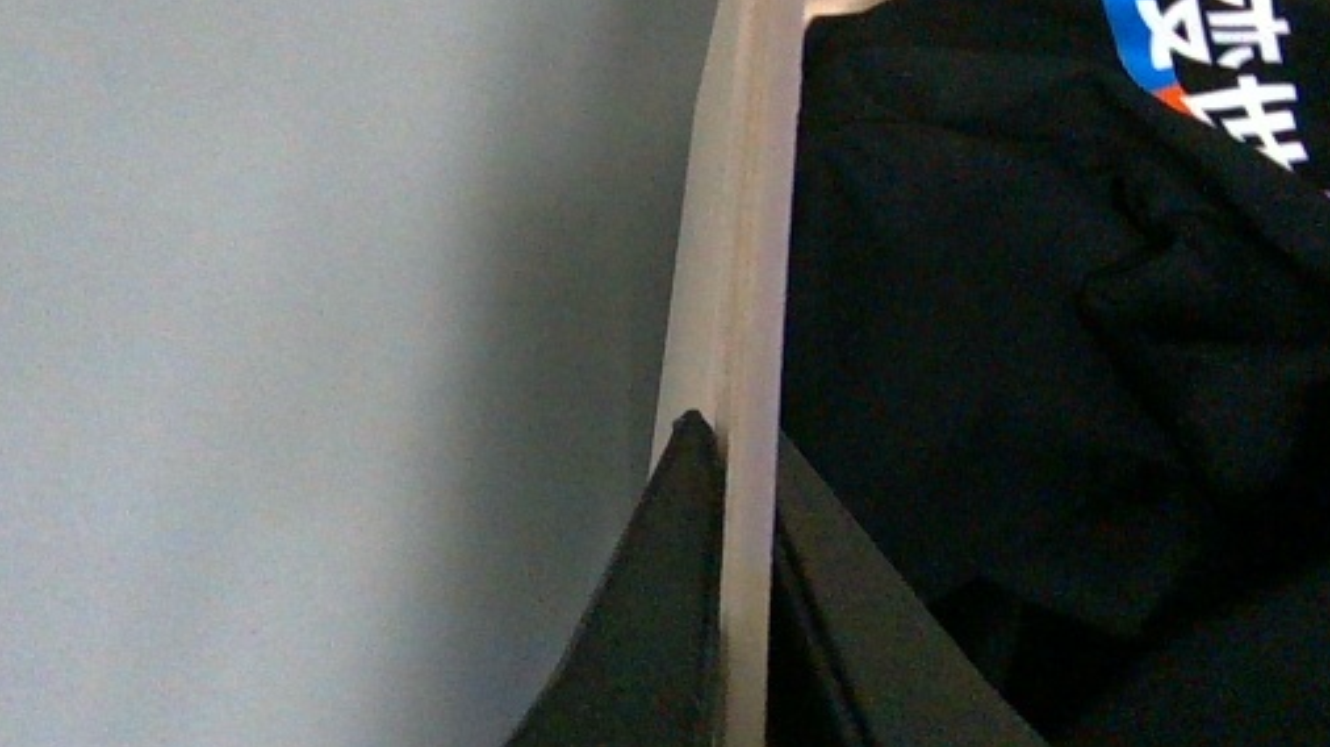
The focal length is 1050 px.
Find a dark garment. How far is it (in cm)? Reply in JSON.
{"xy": [1118, 374], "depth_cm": 24.7}
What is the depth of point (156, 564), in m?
0.270
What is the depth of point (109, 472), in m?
0.274
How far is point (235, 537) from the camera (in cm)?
27.1
